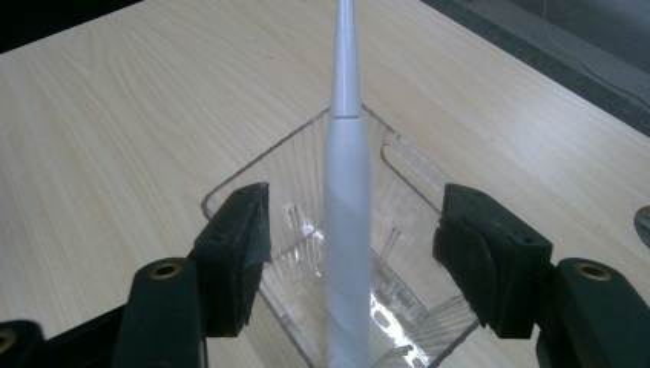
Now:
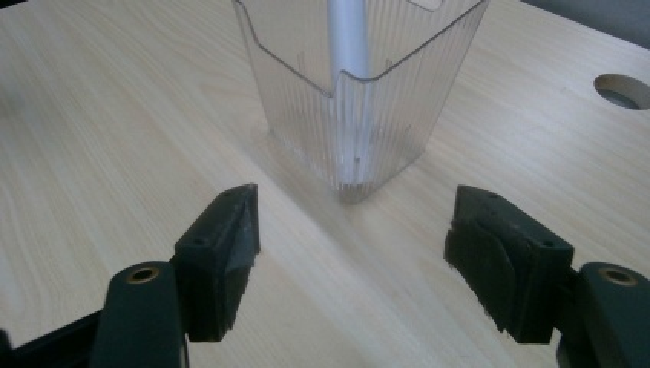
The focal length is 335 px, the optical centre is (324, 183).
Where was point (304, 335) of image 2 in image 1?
out of view
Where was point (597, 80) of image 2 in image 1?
[636, 212]
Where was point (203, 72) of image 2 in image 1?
[188, 180]
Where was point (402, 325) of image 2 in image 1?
out of view
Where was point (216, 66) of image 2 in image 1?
[204, 172]
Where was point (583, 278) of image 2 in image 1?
on the gripper
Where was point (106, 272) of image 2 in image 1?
out of view
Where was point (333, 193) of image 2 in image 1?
out of view
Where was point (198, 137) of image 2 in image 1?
hidden
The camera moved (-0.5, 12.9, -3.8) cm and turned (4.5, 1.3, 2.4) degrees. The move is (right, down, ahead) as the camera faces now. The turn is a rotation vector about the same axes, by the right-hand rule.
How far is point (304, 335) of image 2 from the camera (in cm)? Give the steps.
In image 1: out of view, so can't triangulate
Estimated depth ≈ 18.0 cm
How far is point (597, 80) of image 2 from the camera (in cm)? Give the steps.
In image 1: (636, 212)
Lens distortion: small
Corrected for the turn = (636, 212) rotated by (-4.5, -1.3, -2.4) degrees = (626, 225)
Disparity in y = 225 - 80 = 145 px
Pixels from centre = 225 - 183 = 42 px
Depth = (focal length × move down - pixels from centre × move ahead) / disparity = (335 × 12.9 - 42 × (-3.8)) / 145 = (4321.5 - (-159.6)) / 145 = 4481.1 / 145 = 30.9 cm
